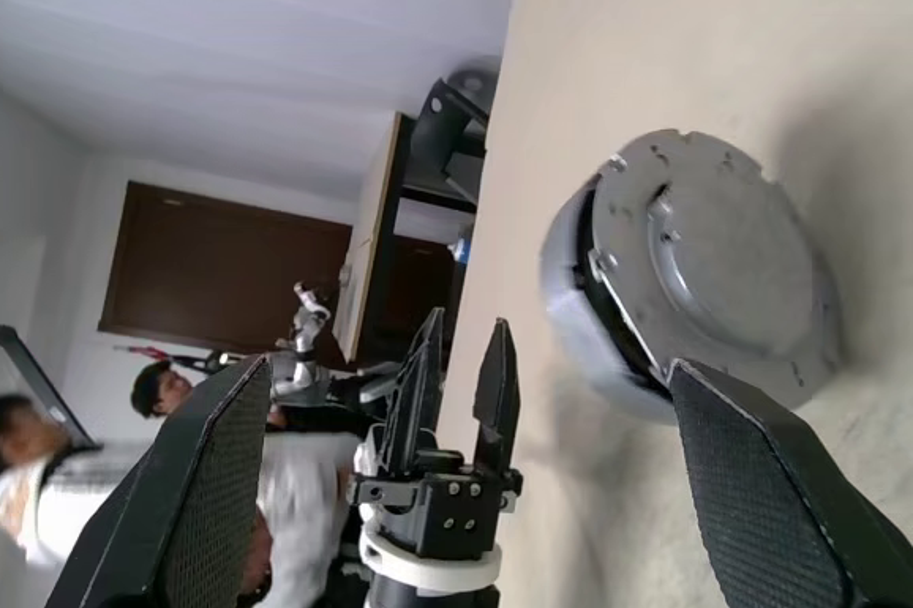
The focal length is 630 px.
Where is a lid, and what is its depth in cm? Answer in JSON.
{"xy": [722, 269], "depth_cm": 17.1}
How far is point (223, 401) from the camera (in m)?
0.083
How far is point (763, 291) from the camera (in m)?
0.175
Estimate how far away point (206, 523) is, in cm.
7.1
